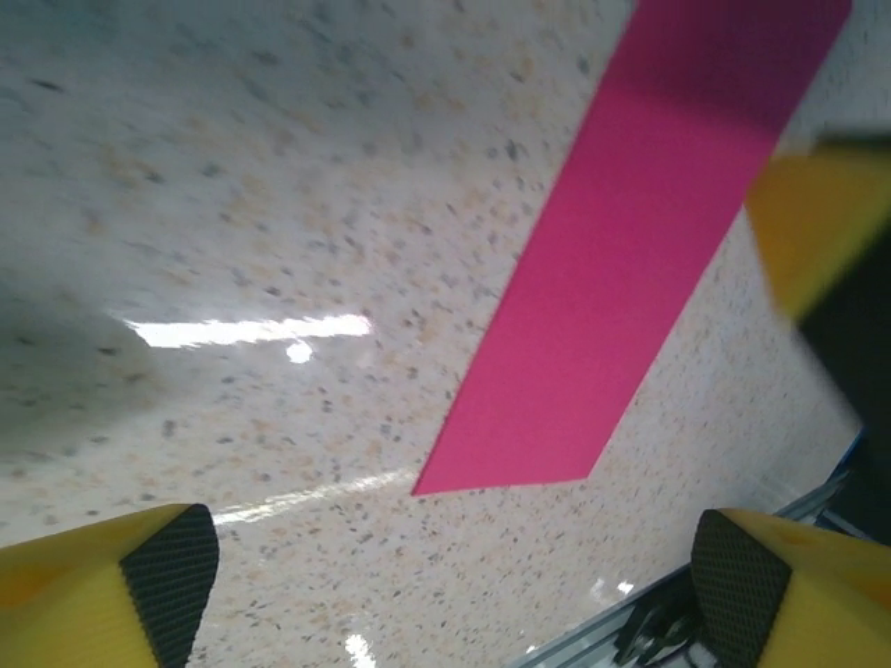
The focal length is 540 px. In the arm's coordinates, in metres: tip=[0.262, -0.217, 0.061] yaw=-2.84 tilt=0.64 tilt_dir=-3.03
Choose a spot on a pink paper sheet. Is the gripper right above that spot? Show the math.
Pink paper sheet: at (706, 77)
Going straight down, the gripper lands at: (326, 380)
Offset right in the picture: about 0.125 m
Offset up in the picture: about 0.055 m
Picture right, in the arm's axes = (cos(yaw), sin(yaw)) = (cos(-2.84), sin(-2.84)) = (-0.955, -0.297)
Picture up, in the arm's axes = (-sin(yaw), cos(yaw)) = (0.297, -0.955)
Move = offset right * picture right + offset up * picture up = 0.125 * (-0.955, -0.297) + 0.055 * (0.297, -0.955) = (-0.103, -0.090) m
Goal = tip + move = (0.262, -0.217) + (-0.103, -0.090) = (0.159, -0.307) m
Distance to move = sqrt((-0.103)^2 + (-0.090)^2) = 0.137 m
Lined up (within 0.02 m)? 0.137 >= 0.02, so no
